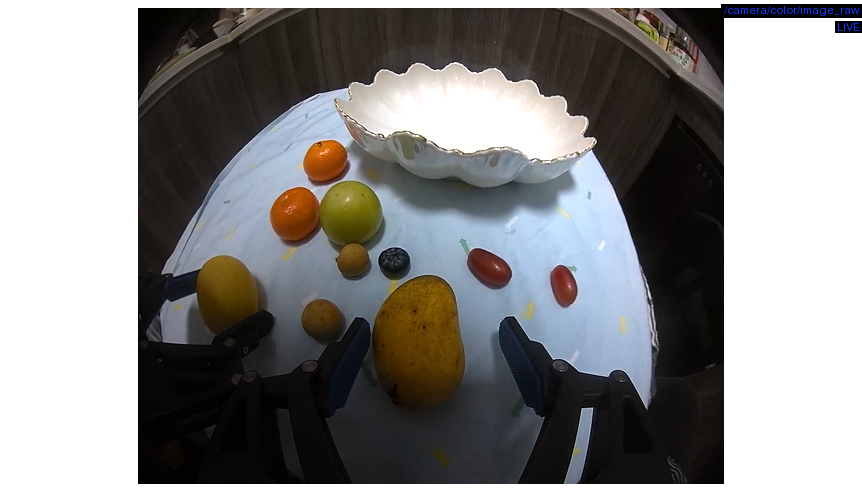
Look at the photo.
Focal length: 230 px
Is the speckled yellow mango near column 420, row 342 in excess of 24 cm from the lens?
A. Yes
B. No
B
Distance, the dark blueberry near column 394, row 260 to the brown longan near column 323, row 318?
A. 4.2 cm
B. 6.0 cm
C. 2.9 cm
B
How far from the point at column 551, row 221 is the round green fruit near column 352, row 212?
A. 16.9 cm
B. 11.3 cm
A
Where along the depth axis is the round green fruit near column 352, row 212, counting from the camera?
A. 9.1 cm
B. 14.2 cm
B
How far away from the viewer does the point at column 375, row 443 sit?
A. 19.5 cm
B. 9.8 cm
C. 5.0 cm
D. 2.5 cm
B
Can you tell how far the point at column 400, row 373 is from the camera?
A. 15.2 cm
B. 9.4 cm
B
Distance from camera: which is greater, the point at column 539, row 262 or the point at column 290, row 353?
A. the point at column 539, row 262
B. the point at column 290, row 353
A
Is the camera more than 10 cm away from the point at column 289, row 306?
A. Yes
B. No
A
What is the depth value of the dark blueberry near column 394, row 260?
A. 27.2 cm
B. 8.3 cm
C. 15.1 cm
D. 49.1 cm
C
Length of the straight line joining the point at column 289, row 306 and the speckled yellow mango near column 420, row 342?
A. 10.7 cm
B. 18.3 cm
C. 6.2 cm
A
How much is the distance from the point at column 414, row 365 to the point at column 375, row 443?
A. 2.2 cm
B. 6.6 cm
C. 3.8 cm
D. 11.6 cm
B
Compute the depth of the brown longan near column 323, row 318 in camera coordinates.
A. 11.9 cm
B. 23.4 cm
A
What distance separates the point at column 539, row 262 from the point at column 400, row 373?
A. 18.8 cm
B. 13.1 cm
B
